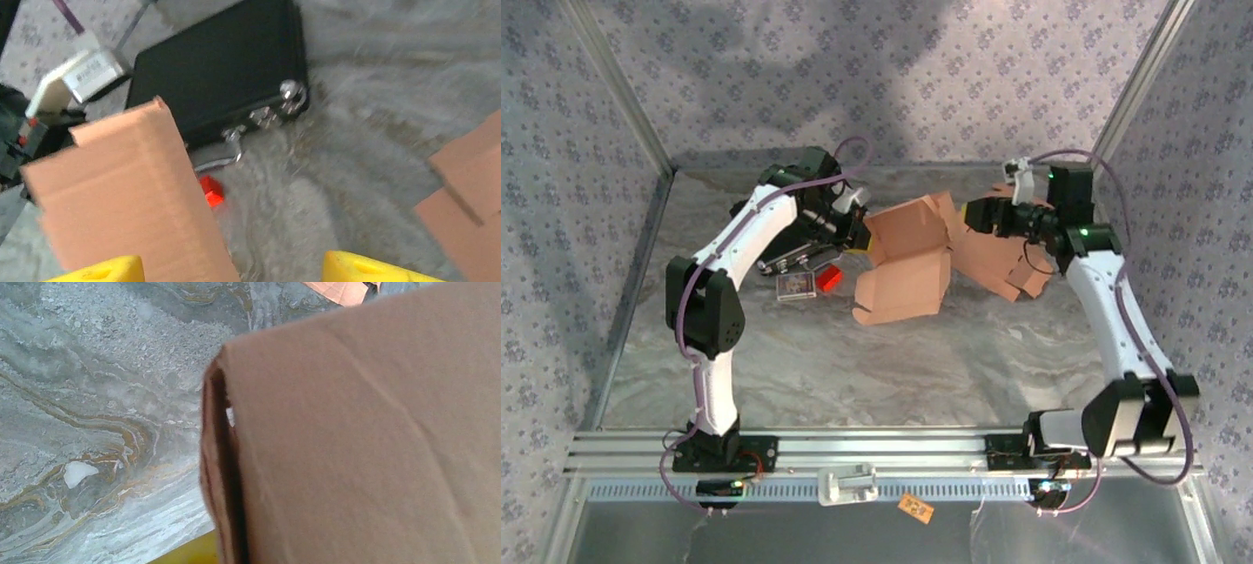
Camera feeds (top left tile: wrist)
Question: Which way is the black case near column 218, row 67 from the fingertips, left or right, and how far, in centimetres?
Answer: left 1.3 cm

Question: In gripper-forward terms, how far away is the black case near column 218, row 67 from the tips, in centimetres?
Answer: around 41.9 cm

